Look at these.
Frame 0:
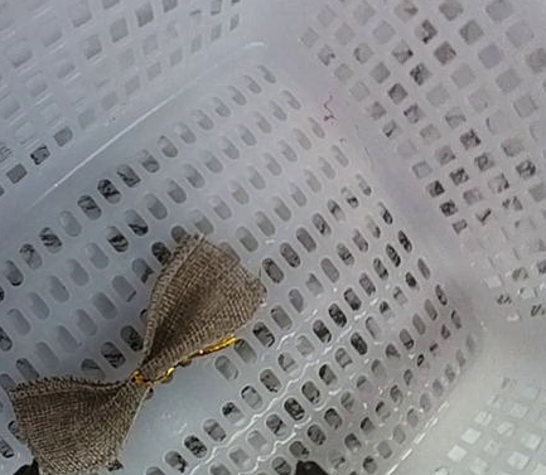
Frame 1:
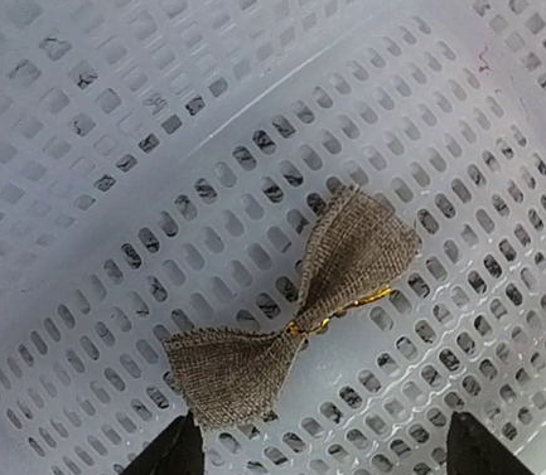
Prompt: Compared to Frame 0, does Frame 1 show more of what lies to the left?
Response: yes

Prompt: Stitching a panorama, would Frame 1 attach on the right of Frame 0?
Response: no

